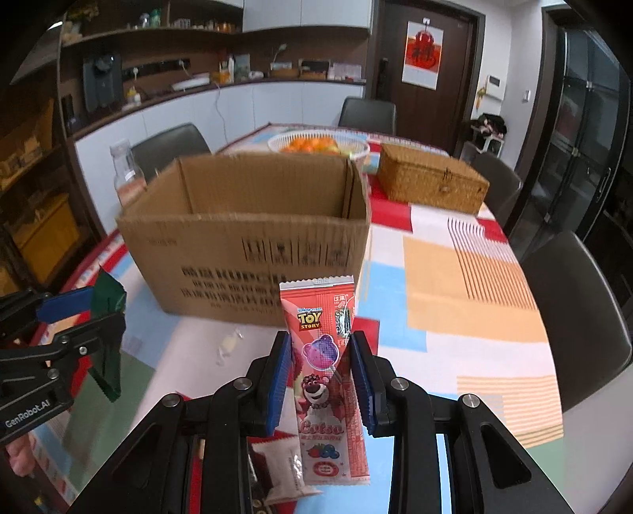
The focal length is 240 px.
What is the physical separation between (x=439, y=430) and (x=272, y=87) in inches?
86.02

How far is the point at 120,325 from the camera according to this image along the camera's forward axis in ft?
0.35

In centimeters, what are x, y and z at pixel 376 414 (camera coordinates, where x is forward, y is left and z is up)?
(6.7, -1.8, -4.5)

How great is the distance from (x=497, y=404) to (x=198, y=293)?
370 millimetres

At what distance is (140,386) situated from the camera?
20.1 cm

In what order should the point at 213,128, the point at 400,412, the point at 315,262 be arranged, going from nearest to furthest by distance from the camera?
the point at 400,412
the point at 315,262
the point at 213,128

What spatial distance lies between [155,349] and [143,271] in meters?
0.10

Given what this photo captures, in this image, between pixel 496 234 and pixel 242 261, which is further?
pixel 496 234

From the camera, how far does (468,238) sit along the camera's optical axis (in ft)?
1.43

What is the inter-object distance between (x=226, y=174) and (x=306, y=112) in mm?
1804

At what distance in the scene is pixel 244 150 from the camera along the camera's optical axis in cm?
72.3

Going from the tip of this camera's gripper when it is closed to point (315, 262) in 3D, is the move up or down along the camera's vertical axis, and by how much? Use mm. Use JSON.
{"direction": "up", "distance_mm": 44}

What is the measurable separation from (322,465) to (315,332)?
0.07 meters

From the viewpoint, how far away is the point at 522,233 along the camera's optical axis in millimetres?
1371

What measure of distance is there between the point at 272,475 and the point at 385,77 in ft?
8.36

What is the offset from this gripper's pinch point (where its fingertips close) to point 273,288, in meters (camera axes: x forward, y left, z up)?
(0.090, 0.044, 0.022)

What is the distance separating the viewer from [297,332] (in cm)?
11.6

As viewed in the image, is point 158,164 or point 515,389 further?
point 158,164

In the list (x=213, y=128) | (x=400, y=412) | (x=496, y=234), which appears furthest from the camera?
(x=213, y=128)

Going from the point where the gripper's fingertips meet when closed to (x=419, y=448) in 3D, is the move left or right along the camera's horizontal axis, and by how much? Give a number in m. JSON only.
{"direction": "right", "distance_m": 0.025}

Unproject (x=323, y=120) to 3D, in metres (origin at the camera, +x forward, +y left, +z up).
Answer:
(1.690, -0.027, 1.218)

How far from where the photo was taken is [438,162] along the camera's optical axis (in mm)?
483

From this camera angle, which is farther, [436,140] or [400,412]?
[436,140]

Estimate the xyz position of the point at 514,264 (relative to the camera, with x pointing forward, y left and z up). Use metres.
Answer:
(0.384, -0.396, 0.017)

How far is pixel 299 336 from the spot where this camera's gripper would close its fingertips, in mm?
19

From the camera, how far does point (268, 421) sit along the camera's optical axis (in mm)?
64

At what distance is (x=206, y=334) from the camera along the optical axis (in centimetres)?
26.2
